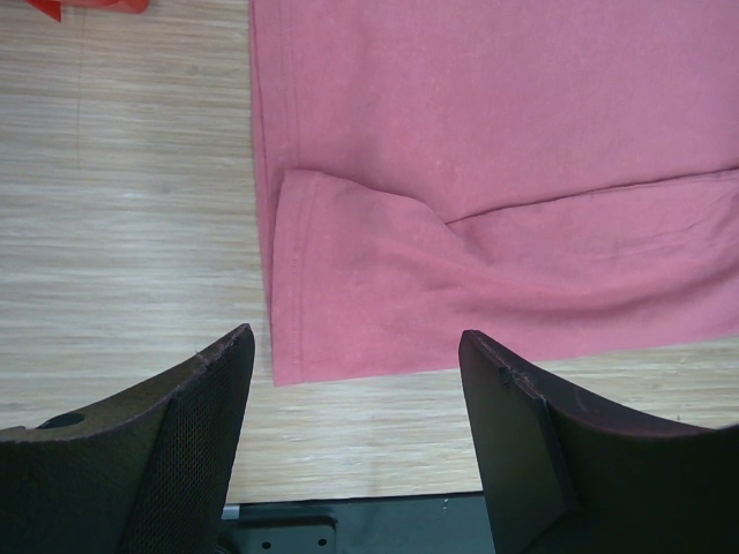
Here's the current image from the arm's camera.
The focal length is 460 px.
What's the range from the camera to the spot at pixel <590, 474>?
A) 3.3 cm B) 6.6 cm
B) 6.6 cm

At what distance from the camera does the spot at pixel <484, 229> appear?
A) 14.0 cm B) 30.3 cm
B) 30.3 cm

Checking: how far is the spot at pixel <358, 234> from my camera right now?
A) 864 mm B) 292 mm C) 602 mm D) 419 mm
B) 292 mm

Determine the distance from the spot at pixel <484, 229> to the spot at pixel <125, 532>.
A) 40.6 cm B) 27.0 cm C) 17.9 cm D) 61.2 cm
B) 27.0 cm

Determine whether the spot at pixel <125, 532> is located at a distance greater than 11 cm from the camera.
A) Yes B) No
B) No

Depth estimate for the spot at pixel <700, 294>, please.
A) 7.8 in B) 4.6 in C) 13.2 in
C) 13.2 in

